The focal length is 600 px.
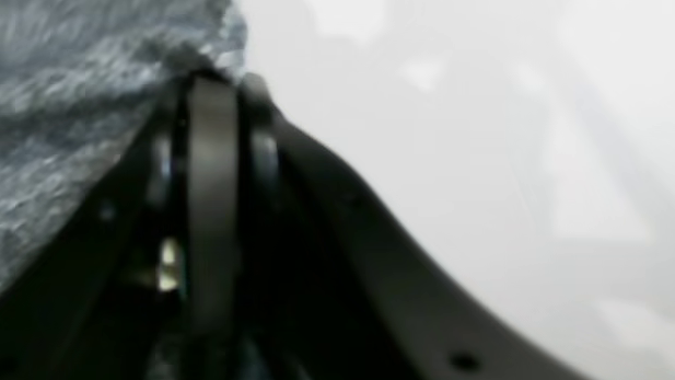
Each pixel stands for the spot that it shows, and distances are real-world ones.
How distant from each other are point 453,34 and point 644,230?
59 mm

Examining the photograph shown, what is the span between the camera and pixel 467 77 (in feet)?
0.473

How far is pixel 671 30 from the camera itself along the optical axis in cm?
14.3

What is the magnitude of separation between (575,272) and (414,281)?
85 millimetres

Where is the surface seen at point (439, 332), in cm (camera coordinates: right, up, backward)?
(0.9, -1.4, -6.4)

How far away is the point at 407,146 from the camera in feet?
0.473

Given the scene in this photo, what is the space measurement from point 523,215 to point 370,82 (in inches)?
1.76

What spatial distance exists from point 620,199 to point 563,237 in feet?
0.047

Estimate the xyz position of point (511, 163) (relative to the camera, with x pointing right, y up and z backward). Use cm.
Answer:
(3.8, 0.6, -14.4)

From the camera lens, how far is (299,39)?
0.144 metres

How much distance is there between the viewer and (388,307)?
0.215 ft

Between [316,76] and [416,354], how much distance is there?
0.095 meters

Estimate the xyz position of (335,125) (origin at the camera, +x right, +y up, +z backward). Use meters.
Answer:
(-0.001, 0.016, -0.144)

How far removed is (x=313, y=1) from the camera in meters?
0.144

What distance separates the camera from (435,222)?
0.473 ft

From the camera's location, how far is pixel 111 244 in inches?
2.89

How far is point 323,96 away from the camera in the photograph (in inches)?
5.68

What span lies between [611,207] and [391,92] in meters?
0.053
